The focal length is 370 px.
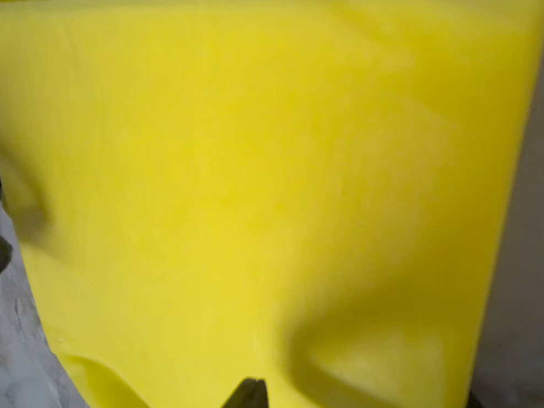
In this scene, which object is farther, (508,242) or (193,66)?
(193,66)

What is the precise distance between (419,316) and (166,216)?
8.3 centimetres

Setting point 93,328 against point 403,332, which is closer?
point 403,332

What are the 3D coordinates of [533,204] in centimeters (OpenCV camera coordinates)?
(5.3, 0.0, 6.6)

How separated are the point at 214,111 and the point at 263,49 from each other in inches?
0.88

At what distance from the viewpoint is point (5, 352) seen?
0.360m

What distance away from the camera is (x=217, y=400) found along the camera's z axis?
0.140 metres

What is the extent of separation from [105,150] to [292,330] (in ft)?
0.294

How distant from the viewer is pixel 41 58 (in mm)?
171

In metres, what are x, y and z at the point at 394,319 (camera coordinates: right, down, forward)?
(0.030, 0.026, 0.085)

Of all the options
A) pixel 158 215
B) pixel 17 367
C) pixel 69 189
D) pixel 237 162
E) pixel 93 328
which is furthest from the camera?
pixel 17 367

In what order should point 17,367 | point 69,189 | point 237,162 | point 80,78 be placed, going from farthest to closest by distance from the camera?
point 17,367 > point 69,189 > point 80,78 > point 237,162

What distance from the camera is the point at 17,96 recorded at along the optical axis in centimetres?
19.5

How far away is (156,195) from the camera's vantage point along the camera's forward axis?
128 mm

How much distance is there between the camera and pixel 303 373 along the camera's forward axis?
0.362ft

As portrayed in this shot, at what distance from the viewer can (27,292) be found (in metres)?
0.287

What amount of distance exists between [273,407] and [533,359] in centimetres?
8.1

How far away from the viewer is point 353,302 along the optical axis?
92 mm

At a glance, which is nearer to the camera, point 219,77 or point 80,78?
point 219,77

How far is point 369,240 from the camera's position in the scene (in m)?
0.085

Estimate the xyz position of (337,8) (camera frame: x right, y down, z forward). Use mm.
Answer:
(14, -39, 76)

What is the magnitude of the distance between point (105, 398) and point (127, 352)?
54 mm

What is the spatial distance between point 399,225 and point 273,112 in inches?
1.57
